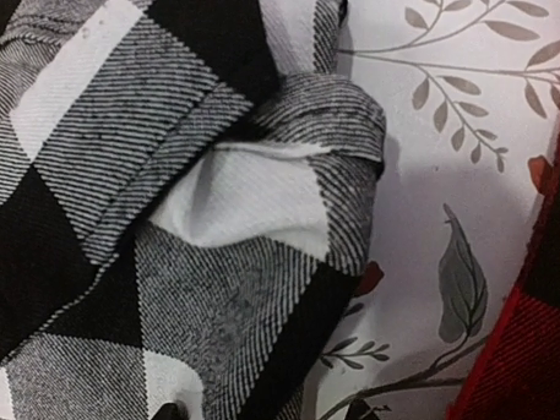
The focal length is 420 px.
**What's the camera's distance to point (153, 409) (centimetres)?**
8.7 centimetres.

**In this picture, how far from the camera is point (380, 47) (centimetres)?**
9.4 centimetres.

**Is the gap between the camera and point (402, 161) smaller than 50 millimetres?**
No.

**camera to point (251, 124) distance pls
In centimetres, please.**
7.0 centimetres.

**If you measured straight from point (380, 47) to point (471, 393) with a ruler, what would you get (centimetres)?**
8.1 centimetres.

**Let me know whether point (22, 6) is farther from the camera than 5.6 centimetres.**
Yes.

